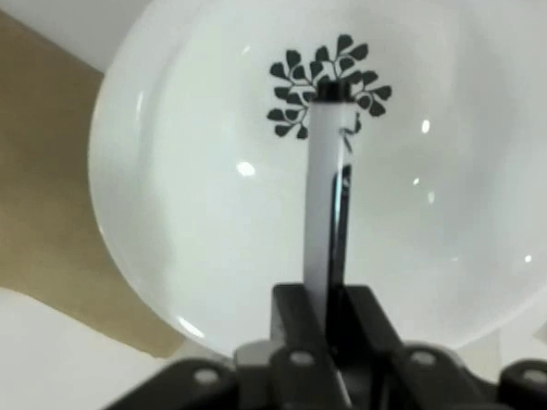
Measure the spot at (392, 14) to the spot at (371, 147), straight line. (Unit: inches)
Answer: I get 1.8 inches.
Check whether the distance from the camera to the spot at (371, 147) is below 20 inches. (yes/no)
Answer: yes
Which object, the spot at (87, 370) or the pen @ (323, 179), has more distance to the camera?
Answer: I'd go with the spot at (87, 370).
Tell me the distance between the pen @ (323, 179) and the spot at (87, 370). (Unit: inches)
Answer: Roughly 7.5 inches.
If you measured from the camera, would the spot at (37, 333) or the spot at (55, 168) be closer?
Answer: The spot at (55, 168), by the look of it.
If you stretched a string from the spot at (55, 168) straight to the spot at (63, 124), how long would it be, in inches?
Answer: approx 0.7 inches
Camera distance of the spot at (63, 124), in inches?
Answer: 9.5 inches.
